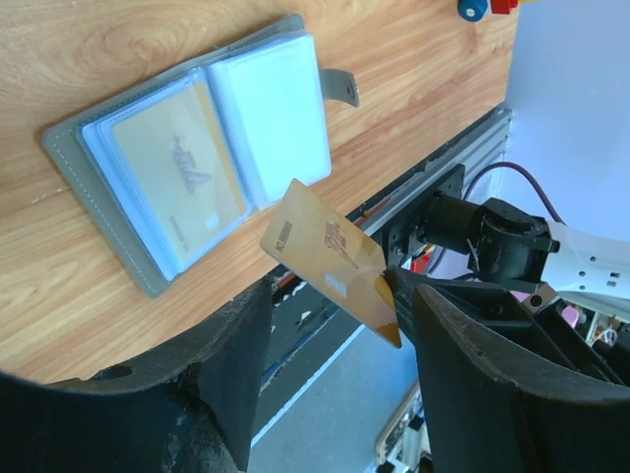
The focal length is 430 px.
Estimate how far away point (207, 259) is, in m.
0.269
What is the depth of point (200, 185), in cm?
23.4
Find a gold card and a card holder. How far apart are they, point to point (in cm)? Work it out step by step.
Gold card: pixel (312, 240), depth ≈ 16.3 cm
Card holder: pixel (124, 128), depth ≈ 19.0 cm
Offset across the image ≈ 10.1 cm
Depth offset = 19.0 - 16.3 = 2.7 cm
Total distance = √(offset across the image² + depth offset²) = √(10.1² + 2.7²) = 10.5 cm
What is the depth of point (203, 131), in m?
0.223
